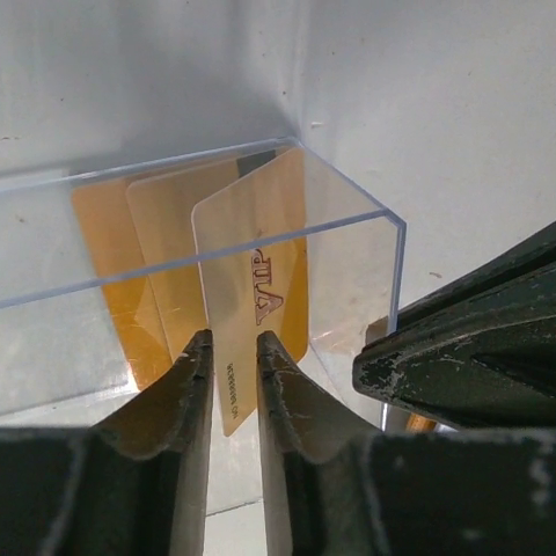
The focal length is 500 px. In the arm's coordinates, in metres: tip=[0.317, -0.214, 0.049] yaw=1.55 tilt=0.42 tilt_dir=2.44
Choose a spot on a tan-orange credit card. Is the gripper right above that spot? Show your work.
Tan-orange credit card: pixel (255, 280)
Going straight down, the gripper lands at: (225, 314)
Error right in the image ~ 0.012 m
Error up in the image ~ 0.007 m
Image right, in the arm's axes = (cos(yaw), sin(yaw)) = (cos(1.55), sin(1.55)) = (0.021, 1.000)
Image up, in the arm's axes = (-sin(yaw), cos(yaw)) = (-1.000, 0.021)
Move = error right * image right + error up * image up = 0.012 * (0.021, 1.000) + 0.007 * (-1.000, 0.021) = (-0.007, 0.012) m
Goal = tip + move = (0.317, -0.214) + (-0.007, 0.012) = (0.310, -0.202) m
Distance to move = sqrt((-0.007)**2 + 0.012**2) = 0.014 m
Lined up (within 0.02 m)? 0.014 < 0.02, so yes
